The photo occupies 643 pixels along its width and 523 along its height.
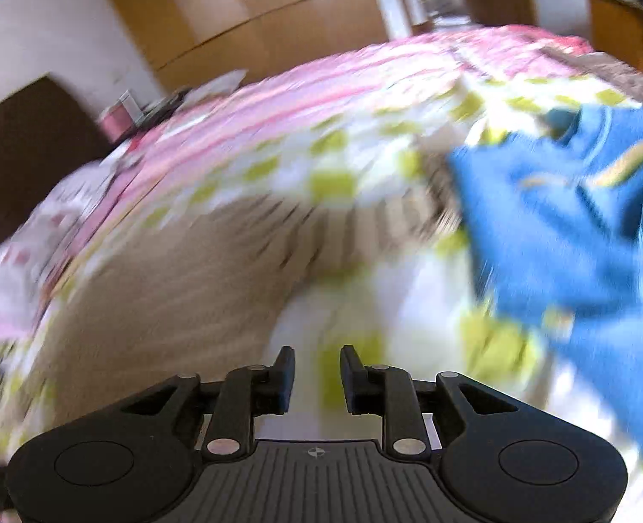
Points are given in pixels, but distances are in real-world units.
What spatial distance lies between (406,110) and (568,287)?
394 millimetres

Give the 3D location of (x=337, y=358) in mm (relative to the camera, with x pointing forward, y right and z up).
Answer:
(230, 12, -72)

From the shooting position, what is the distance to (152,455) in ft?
0.152

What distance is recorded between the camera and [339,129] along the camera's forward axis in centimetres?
46.9

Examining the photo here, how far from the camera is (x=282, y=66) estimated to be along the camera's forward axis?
1880mm

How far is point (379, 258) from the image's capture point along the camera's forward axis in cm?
27.7

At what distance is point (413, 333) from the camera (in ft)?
0.731

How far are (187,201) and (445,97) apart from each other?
47.2 centimetres

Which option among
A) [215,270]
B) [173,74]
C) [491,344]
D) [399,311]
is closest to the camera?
[491,344]

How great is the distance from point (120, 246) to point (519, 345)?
0.607 m

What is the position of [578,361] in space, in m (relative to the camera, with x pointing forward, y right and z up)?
(0.158, 0.178, -0.066)

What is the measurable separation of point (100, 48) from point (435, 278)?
2.264m

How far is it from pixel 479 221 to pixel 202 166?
554mm

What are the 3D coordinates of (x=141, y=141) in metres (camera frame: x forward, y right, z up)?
(1.096, -0.738, 0.508)

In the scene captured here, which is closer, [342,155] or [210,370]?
[210,370]

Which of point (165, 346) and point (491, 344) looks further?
point (165, 346)

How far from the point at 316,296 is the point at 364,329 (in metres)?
0.055

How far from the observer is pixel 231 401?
0.071 metres

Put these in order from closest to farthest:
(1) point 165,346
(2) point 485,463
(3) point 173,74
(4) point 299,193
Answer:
(2) point 485,463
(1) point 165,346
(4) point 299,193
(3) point 173,74

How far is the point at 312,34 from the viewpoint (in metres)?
1.724

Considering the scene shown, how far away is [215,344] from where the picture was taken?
263mm

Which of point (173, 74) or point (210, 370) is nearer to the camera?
point (210, 370)

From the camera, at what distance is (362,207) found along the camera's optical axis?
0.328 meters
